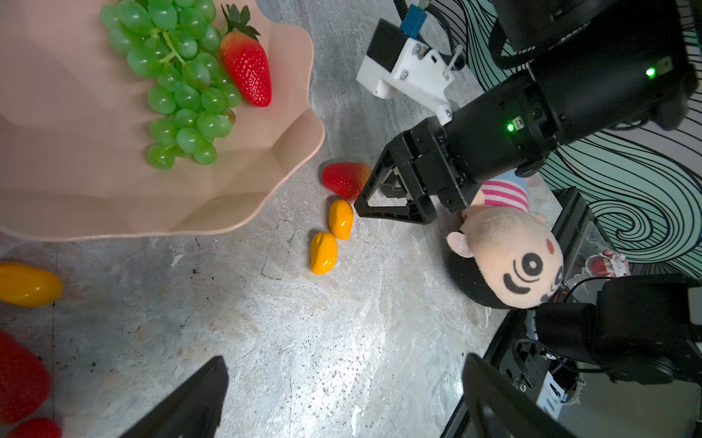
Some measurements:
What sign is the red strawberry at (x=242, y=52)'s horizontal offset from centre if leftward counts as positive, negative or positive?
Positive

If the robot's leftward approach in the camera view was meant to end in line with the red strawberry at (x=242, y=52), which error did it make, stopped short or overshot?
Stopped short

